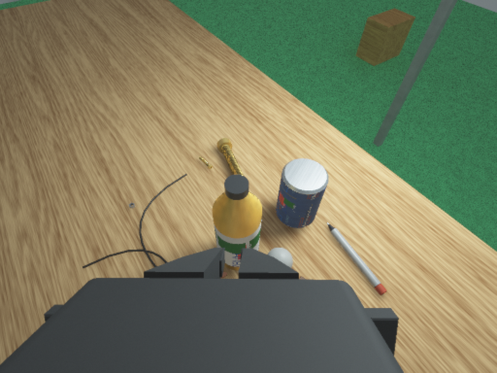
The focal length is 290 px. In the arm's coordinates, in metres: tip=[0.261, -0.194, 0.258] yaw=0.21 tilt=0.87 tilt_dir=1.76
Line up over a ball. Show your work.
Ball: at (281, 255)
Going straight down, the gripper lands at: (238, 354)
Gap right in the image ≈ 0.063 m
Gap up in the image ≈ 0.126 m
Image right, in the arm's axes = (cos(yaw), sin(yaw)) = (cos(0.21), sin(0.21)) = (0.978, 0.208)
Image up, in the arm's axes = (-sin(yaw), cos(yaw)) = (-0.208, 0.978)
Move = gap right × image right + gap up × image up = 0.063 × (0.978, 0.208) + 0.126 × (-0.208, 0.978) = (0.035, 0.136) m
Goal = tip + move = (0.261, -0.194) + (0.035, 0.136) = (0.296, -0.058) m
Distance to move = √(0.035² + 0.136²) = 0.140 m
Lined up already (within 0.02 m)? 0.140 ≥ 0.02, so no
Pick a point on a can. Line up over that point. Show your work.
Can: at (301, 192)
Going straight down, the gripper lands at: (238, 354)
Gap right in the image ≈ 0.089 m
Gap up in the image ≈ 0.199 m
Image right, in the arm's axes = (cos(yaw), sin(yaw)) = (cos(0.21), sin(0.21)) = (0.978, 0.208)
Image up, in the arm's axes = (-sin(yaw), cos(yaw)) = (-0.208, 0.978)
Move = gap right × image right + gap up × image up = 0.089 × (0.978, 0.208) + 0.199 × (-0.208, 0.978) = (0.046, 0.213) m
Goal = tip + move = (0.261, -0.194) + (0.046, 0.213) = (0.307, 0.019) m
Distance to move = √(0.046² + 0.213²) = 0.218 m
Lined up already (within 0.02 m)? 0.218 ≥ 0.02, so no
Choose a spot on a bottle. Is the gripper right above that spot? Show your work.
Bottle: at (237, 220)
Going straight down, the gripper lands at: (238, 354)
Gap right in the image ≈ -0.005 m
Gap up in the image ≈ 0.127 m
Image right, in the arm's axes = (cos(yaw), sin(yaw)) = (cos(0.21), sin(0.21)) = (0.978, 0.208)
Image up, in the arm's axes = (-sin(yaw), cos(yaw)) = (-0.208, 0.978)
Move = gap right × image right + gap up × image up = -0.005 × (0.978, 0.208) + 0.127 × (-0.208, 0.978) = (-0.031, 0.123) m
Goal = tip + move = (0.261, -0.194) + (-0.031, 0.123) = (0.230, -0.071) m
Distance to move = √((-0.031)² + 0.123²) = 0.127 m
Lined up (within 0.02 m)? 0.127 ≥ 0.02, so no
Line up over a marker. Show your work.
Marker: at (357, 260)
Going straight down, the gripper lands at: (238, 354)
Gap right in the image ≈ 0.190 m
Gap up in the image ≈ 0.133 m
Image right, in the arm's axes = (cos(yaw), sin(yaw)) = (cos(0.21), sin(0.21)) = (0.978, 0.208)
Image up, in the arm's axes = (-sin(yaw), cos(yaw)) = (-0.208, 0.978)
Move = gap right × image right + gap up × image up = 0.190 × (0.978, 0.208) + 0.133 × (-0.208, 0.978) = (0.158, 0.170) m
Goal = tip + move = (0.261, -0.194) + (0.158, 0.170) = (0.419, -0.024) m
Distance to move = √(0.158² + 0.170²) = 0.232 m
Lined up already (within 0.02 m)? 0.232 ≥ 0.02, so no
